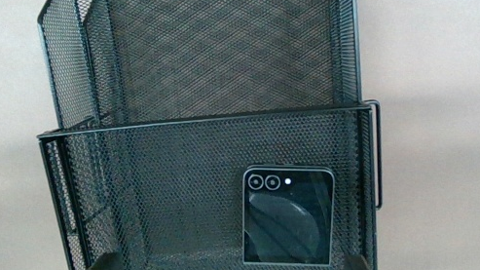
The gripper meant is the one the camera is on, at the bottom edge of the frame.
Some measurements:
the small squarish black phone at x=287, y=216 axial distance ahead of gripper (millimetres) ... 133
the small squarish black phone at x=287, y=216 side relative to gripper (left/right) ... right
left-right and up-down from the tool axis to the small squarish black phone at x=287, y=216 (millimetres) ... 33 to the right, then 27 down
